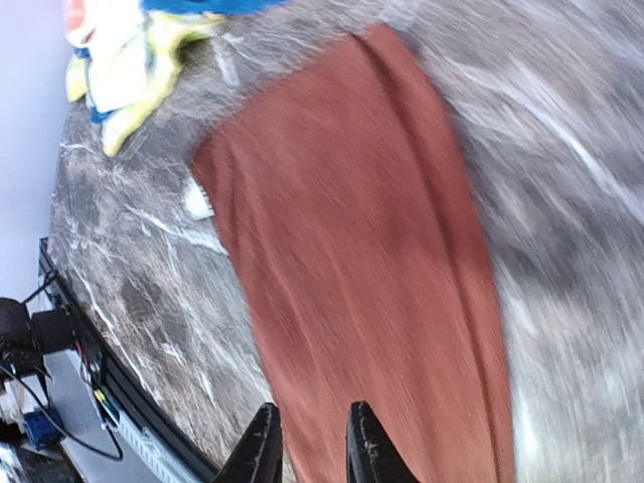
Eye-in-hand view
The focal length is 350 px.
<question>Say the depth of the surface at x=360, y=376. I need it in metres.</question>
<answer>0.192 meters</answer>
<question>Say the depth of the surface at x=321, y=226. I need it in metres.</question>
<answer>0.199 meters</answer>
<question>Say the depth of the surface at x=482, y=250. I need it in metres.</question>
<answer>0.156 meters</answer>
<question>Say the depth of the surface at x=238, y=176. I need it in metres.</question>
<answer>0.221 meters</answer>
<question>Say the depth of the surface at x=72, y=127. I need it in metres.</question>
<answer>0.408 meters</answer>
